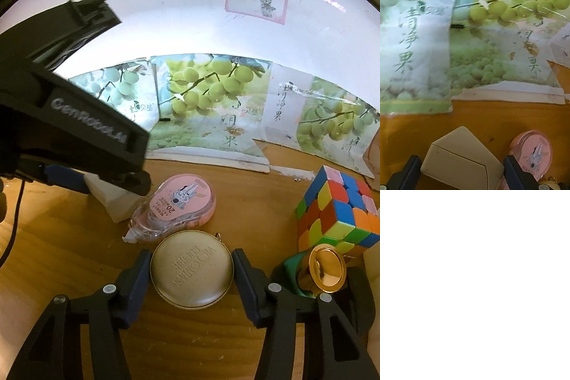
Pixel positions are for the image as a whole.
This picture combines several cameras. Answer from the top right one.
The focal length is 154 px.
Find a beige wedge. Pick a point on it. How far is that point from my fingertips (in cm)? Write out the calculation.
Where the fingertips would meet: pixel (460, 158), depth ≈ 13.1 cm
Beige wedge: pixel (461, 167), depth ≈ 10.6 cm
Ahead = object depth - fingertip depth = 10.6 - 13.1 = -2.5 cm
Right of the fingertips ≈ 0.1 cm
Down from the fingertips ≈ 0.0 cm
Distance = √(ahead² + right² + down²) = √((-2.5)² + 0.1² + 0.0²) = 2.5 cm
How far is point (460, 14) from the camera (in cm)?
14.7
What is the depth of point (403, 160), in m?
0.121
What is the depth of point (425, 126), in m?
0.131
